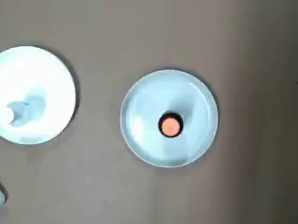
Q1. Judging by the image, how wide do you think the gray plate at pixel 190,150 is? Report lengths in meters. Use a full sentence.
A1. Side to side, the width of the gray plate at pixel 190,150 is about 0.186 m.

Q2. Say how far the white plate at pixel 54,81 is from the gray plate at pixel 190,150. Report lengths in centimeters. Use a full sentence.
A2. The white plate at pixel 54,81 and the gray plate at pixel 190,150 are 28.9 cm apart.

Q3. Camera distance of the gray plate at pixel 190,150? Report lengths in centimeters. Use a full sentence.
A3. The gray plate at pixel 190,150 lies at roughly 64.2 cm from the camera.

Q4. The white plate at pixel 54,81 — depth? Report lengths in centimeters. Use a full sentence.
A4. Seen from the camera, the white plate at pixel 54,81 lies at a depth of 62.6 cm.

